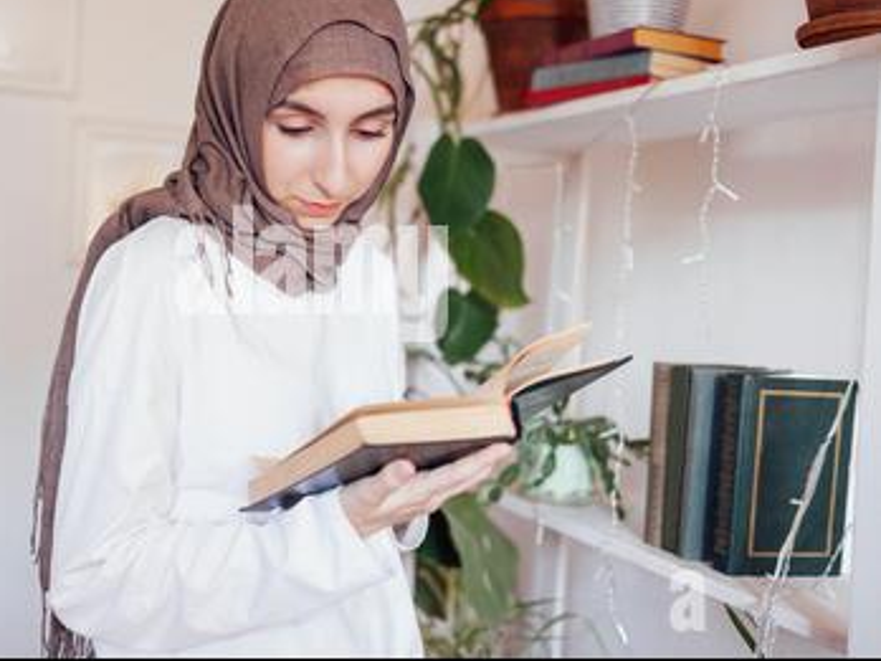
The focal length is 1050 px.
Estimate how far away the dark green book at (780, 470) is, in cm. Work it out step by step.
Opposite edges: (786, 373), (771, 574)
True size ~ 19.9 cm
Size in the image = sqrt((786 - 771)**2 + (574 - 373)**2) = 202 px
Depth = focal length * true size / size in the image = 1050 * 19.9 / 202 = 103.4 cm
